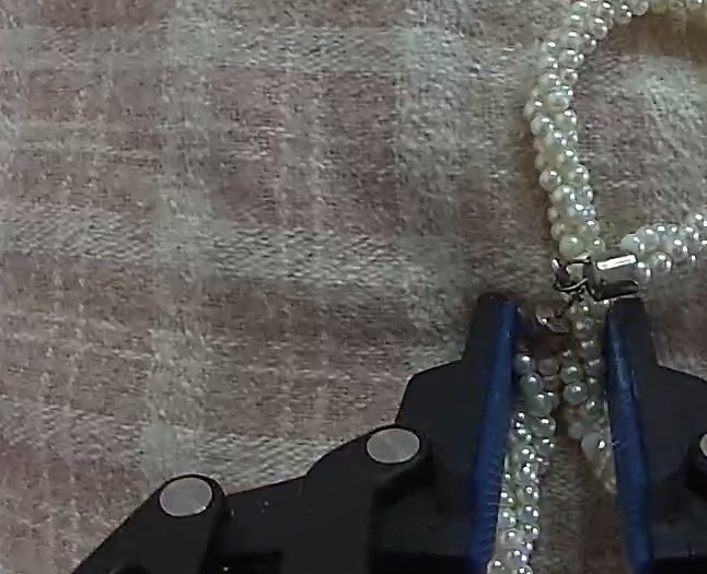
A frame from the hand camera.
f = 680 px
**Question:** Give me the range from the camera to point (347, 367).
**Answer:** ~11.8 centimetres

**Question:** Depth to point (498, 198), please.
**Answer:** ~11.7 centimetres

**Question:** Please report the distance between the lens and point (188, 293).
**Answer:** ~12.3 centimetres

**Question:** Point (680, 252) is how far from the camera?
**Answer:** ~11.0 centimetres

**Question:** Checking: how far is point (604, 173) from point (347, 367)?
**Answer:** ~5.8 centimetres

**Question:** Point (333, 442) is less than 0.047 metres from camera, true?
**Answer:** no

